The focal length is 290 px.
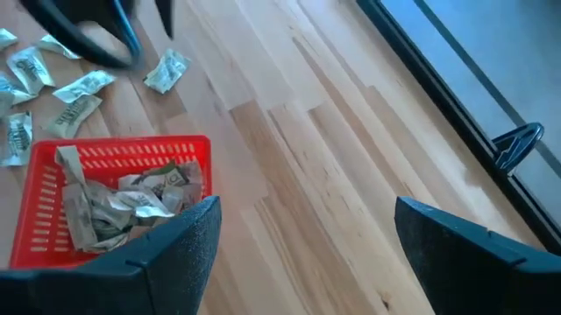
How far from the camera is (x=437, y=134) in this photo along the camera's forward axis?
39.5 centimetres

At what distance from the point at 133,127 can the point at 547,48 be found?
86.93 inches

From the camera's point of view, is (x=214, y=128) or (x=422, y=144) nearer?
(x=214, y=128)

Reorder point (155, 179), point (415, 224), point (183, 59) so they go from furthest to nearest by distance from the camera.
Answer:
point (183, 59) → point (155, 179) → point (415, 224)

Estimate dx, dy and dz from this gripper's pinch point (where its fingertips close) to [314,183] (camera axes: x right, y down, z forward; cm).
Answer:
(2.4, 1.1, 23.1)

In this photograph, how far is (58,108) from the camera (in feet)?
1.044

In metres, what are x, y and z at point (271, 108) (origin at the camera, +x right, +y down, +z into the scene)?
(-0.018, -0.063, 0.365)

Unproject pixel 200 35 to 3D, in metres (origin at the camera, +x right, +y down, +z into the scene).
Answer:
(-0.115, -0.167, 0.385)

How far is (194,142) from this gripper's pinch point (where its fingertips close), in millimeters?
203

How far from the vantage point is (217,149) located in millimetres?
335

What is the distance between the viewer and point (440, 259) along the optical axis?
8.1 centimetres

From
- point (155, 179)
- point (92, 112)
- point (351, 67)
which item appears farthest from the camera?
point (351, 67)

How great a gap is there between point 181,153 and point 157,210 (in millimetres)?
64

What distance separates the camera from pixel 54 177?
0.262 m

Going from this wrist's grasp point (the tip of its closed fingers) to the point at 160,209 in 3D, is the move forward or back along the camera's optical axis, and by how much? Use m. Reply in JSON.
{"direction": "forward", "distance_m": 0.160}

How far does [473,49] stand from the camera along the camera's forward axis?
1.517 metres

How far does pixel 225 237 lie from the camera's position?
0.303 m

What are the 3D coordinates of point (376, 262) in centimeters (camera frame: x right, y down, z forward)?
(10.3, 11.8, 32.0)

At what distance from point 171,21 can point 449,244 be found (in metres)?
0.281

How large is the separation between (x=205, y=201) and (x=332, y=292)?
0.819 ft

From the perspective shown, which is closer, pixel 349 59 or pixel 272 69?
pixel 272 69

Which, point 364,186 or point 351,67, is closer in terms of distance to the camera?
point 364,186

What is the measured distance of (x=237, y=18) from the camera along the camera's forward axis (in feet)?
1.332

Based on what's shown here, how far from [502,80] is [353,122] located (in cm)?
155.6

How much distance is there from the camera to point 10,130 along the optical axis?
299 mm

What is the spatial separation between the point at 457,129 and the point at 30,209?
1.603ft

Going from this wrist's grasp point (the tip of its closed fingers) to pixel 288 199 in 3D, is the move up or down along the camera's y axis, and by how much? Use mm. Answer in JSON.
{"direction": "down", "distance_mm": 29}
